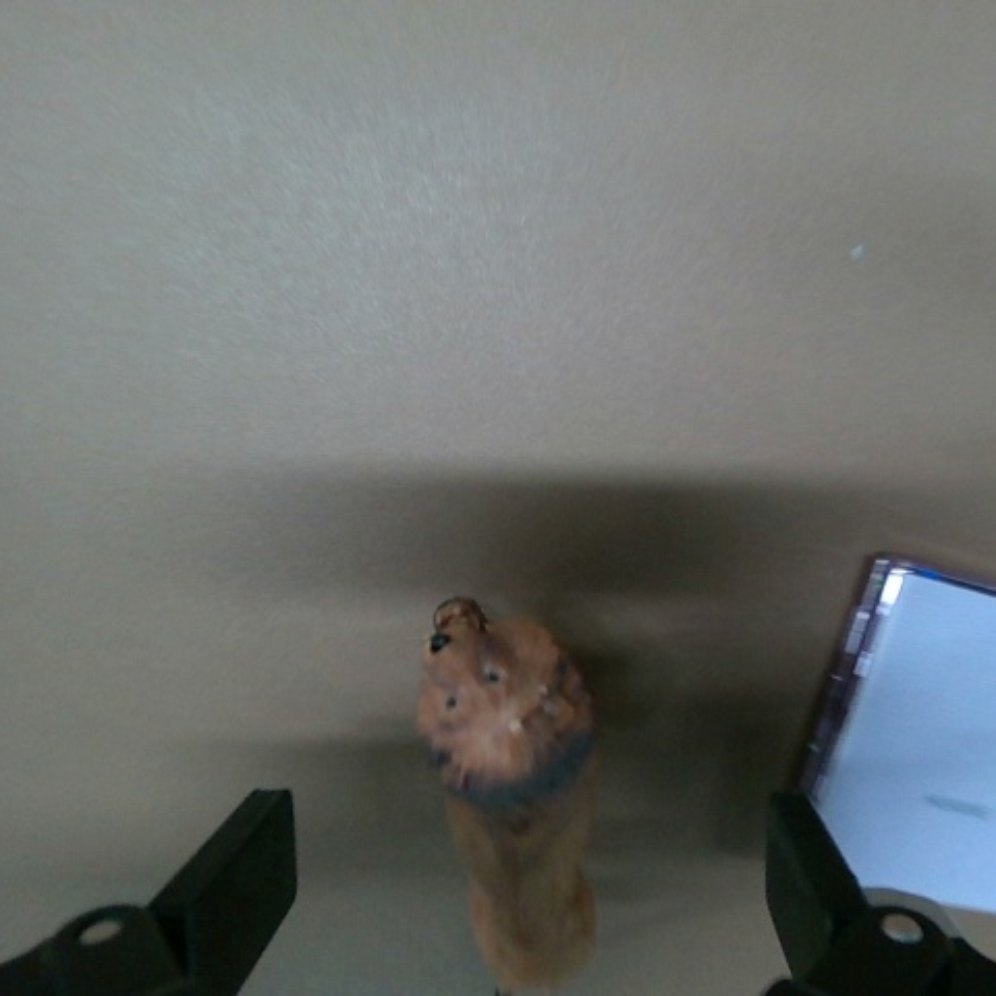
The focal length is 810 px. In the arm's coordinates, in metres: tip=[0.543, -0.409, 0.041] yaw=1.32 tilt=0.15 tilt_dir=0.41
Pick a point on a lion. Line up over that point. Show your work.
Lion: at (511, 801)
Spot straight below the gripper: (532, 811)
Gap right in the picture ≈ -0.004 m
Gap up in the picture ≈ 0.013 m
Picture right, in the arm's axes = (cos(yaw), sin(yaw)) = (cos(1.32), sin(1.32)) = (0.248, 0.969)
Picture up, in the arm's axes = (-sin(yaw), cos(yaw)) = (-0.969, 0.248)
Move = gap right × picture right + gap up × picture up = -0.004 × (0.248, 0.969) + 0.013 × (-0.969, 0.248) = (-0.014, -0.001) m
Target = tip + move = (0.543, -0.409) + (-0.014, -0.001) = (0.529, -0.410) m
Distance to move = √((-0.014)² + (-0.001)²) = 0.014 m
Lined up to begin with (within 0.02 m)? 0.014 < 0.02, so yes
